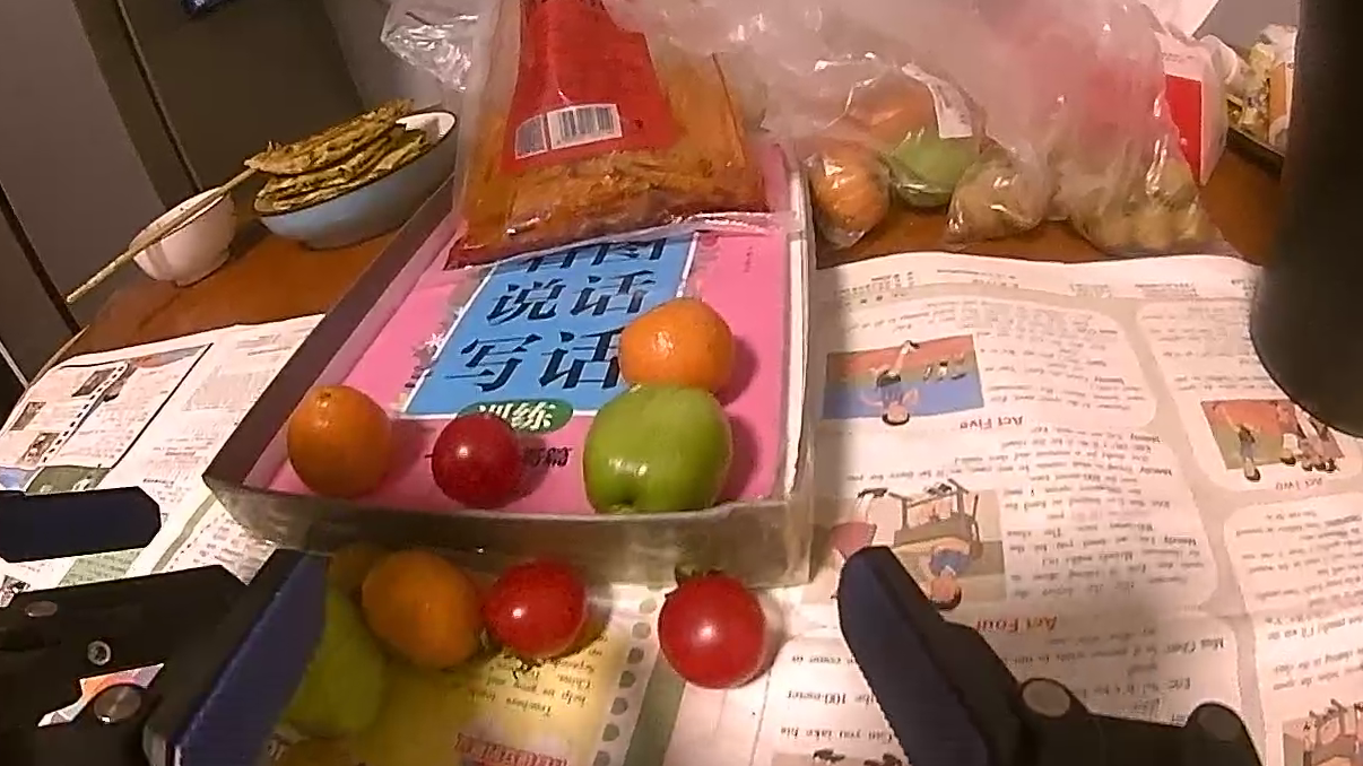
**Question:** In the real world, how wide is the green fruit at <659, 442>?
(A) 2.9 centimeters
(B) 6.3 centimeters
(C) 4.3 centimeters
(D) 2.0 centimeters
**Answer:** (C)

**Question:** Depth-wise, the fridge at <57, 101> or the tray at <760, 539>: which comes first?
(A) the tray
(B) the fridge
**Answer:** (A)

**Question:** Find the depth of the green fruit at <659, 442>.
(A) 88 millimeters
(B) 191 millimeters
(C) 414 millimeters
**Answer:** (B)

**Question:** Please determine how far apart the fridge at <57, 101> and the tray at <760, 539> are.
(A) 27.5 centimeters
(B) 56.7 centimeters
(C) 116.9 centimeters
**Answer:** (C)

